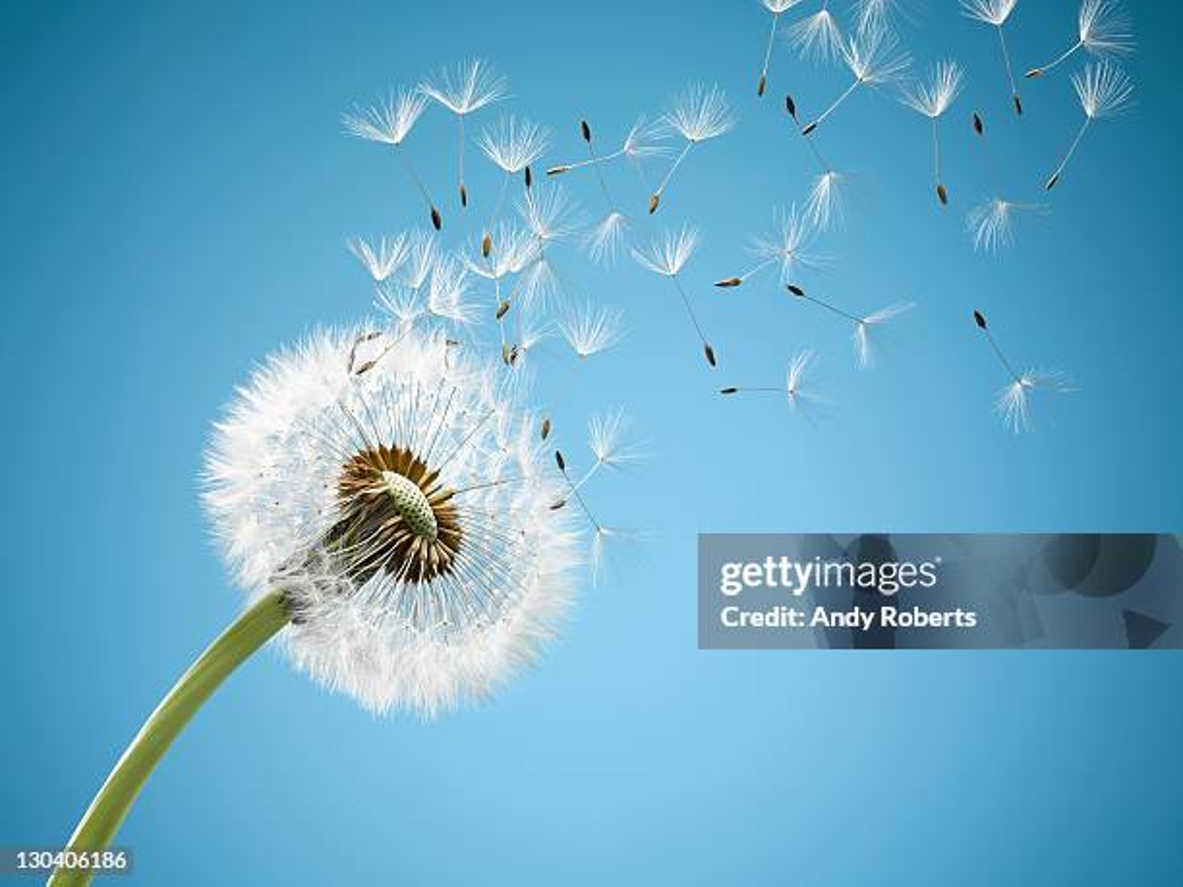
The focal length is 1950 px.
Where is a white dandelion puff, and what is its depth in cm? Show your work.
Location: (391, 522)
Edges: (267, 364), (511, 673)
Apparent span = √((511 - 267)² + (673 - 364)²) = 394 px
True span ≈ 4.3 cm
Depth = focal length · true span / apparent span = 1950 · 4.3 / 394 = 21.3 cm
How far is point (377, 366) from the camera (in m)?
0.217
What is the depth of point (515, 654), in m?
0.218
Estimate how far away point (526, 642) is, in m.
0.219
